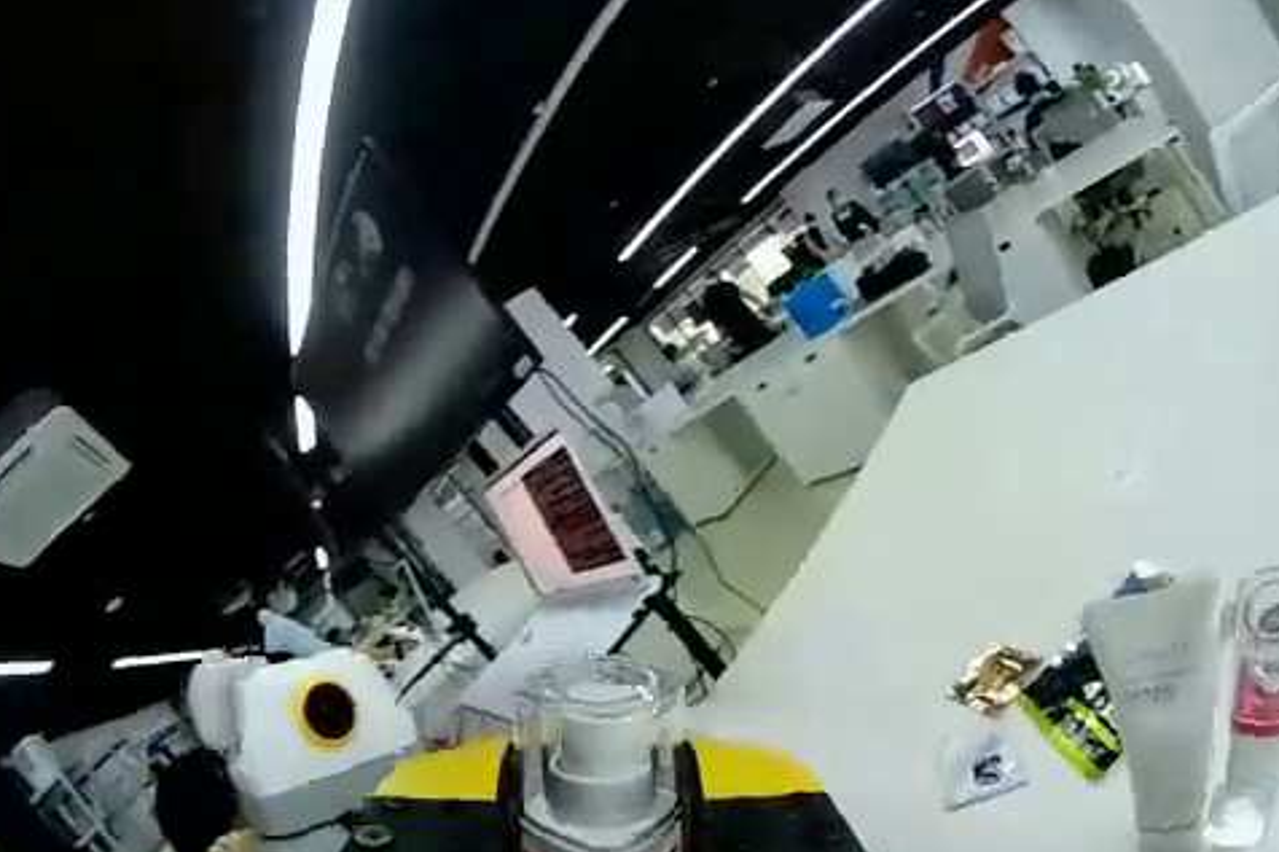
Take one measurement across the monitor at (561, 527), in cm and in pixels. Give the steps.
Real size: about 22.1 cm
Edge pixels: (518, 460), (596, 582)
Size in the image = sqrt((596 - 518)^2 + (582 - 460)^2) = 145 px
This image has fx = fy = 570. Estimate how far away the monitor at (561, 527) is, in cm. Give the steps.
Distance from the camera = focal length * real size / size in the image = 570 * 22.1 / 145 = 86.9 cm
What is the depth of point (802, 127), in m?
4.932
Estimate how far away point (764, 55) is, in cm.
334.2
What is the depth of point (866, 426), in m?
2.653
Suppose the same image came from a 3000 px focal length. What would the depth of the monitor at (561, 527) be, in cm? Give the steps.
Distance from the camera = focal length * real size / size in the image = 3000 * 22.1 / 145 = 457.2 cm
